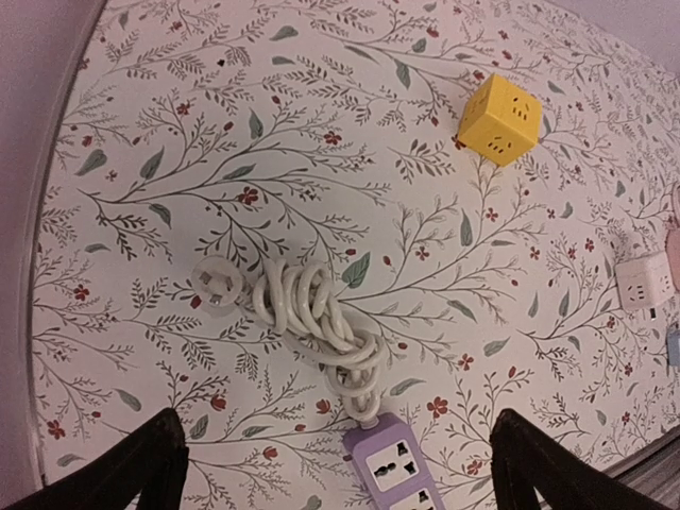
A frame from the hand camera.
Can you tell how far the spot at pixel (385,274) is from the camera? 29.5 cm
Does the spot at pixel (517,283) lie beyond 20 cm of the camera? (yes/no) Yes
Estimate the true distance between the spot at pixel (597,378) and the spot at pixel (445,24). 45.4 cm
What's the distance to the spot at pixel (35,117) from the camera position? 25.1 cm
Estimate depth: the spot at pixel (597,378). 31.9 cm
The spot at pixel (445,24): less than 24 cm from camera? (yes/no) No
